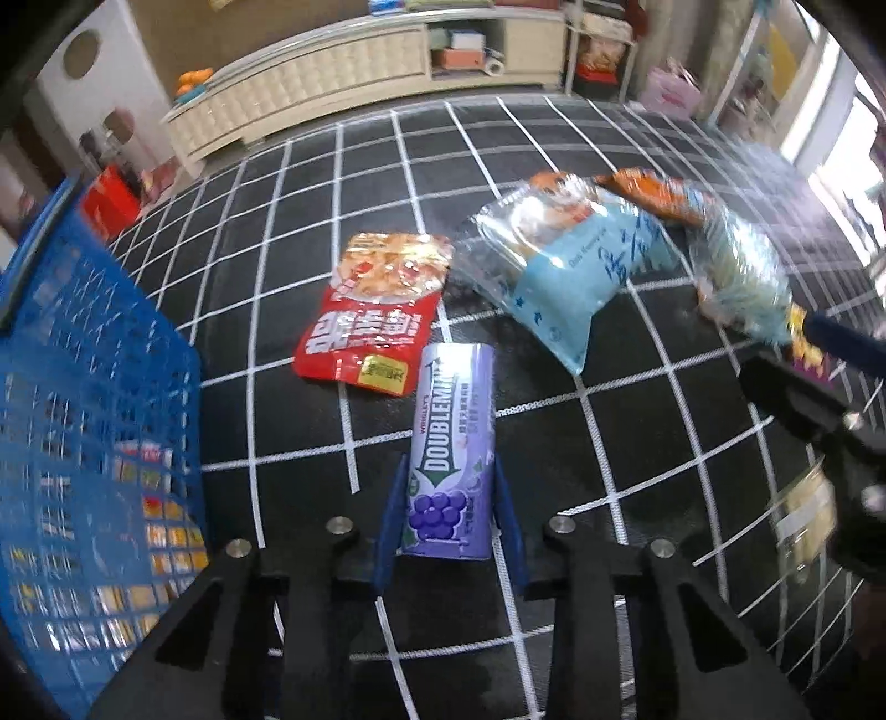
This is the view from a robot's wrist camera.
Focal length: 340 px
- Is the width of the purple Doublemint gum box seen at (453, 431) small enough for fingers that open to 0.01 m?
A. No
B. Yes
- A
- In the wrist camera's frame, what's the left/right, up/down and forward/back translation from the red snack pouch seen at (367, 338) to the purple Doublemint gum box seen at (453, 431)?
A. 0.035 m right, then 0.032 m down, then 0.032 m back
B. 0.035 m left, then 0.032 m up, then 0.032 m back
C. 0.035 m right, then 0.032 m up, then 0.032 m back
D. 0.035 m left, then 0.032 m down, then 0.032 m back
- A
